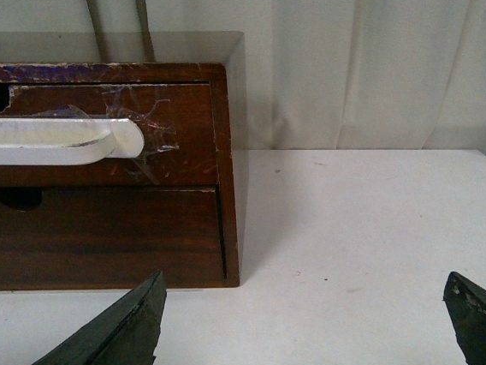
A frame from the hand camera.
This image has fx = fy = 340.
At what distance from the camera does the handle at (77, 137) appear (cm)? No need to be exact.
25cm

Is the drawer at (103, 237) still farther away than 10cm along the line the tool tip is pointing? True or false?
True

Does the drawer at (103, 237) appear on the left or right relative to the tool tip?
Left

Where does the handle at (77, 137) sit laterally compared with the fingertips (cm)? No need to be exact.
Left: 15cm

